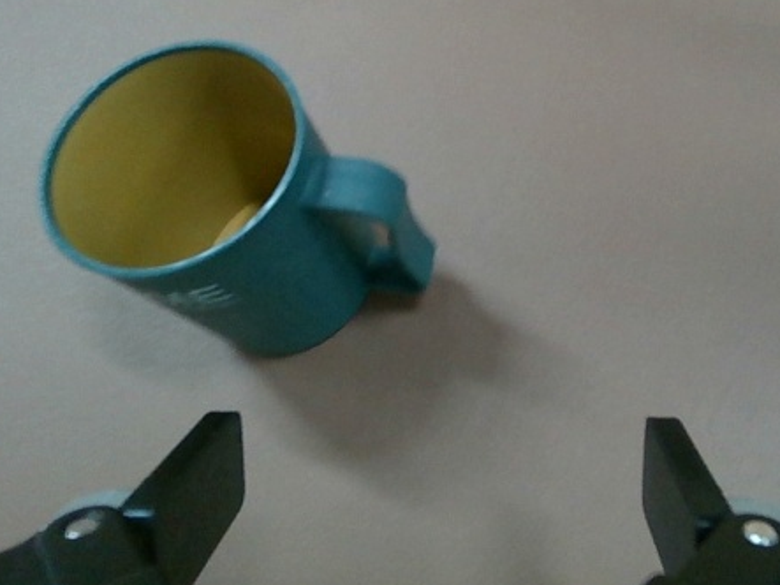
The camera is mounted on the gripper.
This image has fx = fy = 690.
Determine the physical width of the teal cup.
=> ~6.8 cm
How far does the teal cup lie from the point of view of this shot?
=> ~26.3 cm
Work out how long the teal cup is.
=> ~11.8 cm
